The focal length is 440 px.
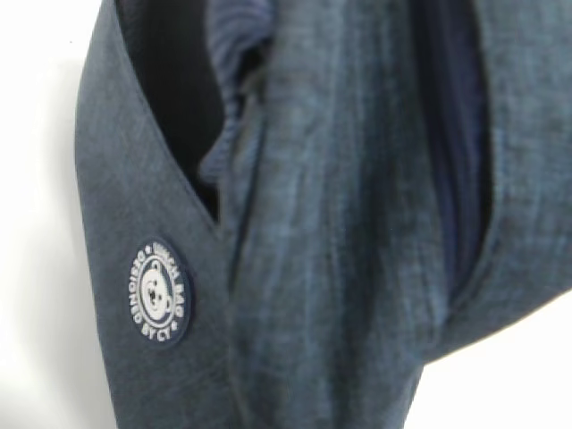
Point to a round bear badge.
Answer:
(159, 294)

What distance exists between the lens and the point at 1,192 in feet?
0.763
